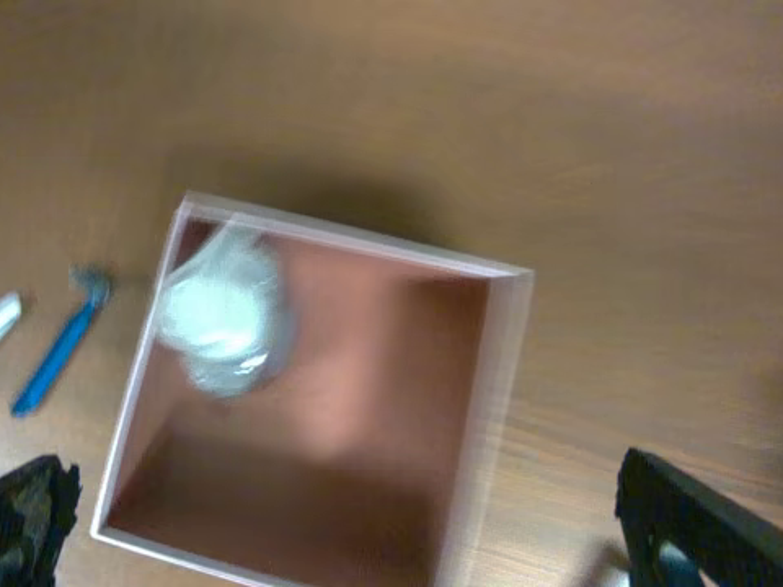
How far is the blue handle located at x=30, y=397 from the end effector fingertips? (Unit: mm) A rough figure will do.
360mm.
